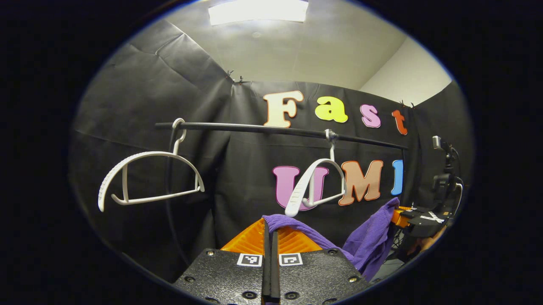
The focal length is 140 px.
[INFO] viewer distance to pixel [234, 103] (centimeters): 86.3
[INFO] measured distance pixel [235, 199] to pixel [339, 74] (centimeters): 236.7
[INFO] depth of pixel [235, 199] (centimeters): 67.9
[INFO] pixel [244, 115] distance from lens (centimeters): 83.1
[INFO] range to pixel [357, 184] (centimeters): 64.0
